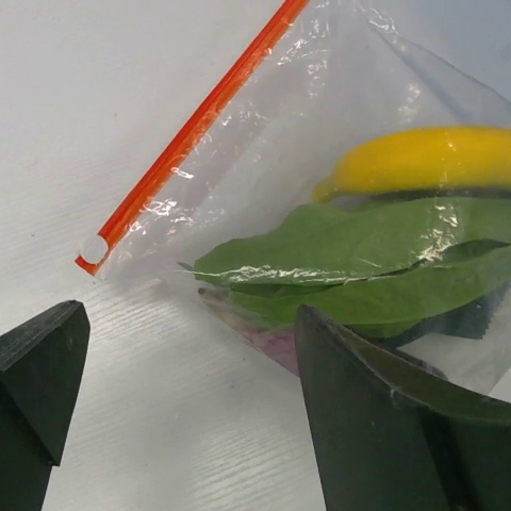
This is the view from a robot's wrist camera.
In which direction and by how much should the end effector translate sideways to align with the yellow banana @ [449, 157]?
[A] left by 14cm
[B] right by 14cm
[B]
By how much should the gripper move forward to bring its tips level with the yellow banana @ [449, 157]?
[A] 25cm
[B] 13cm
[B]
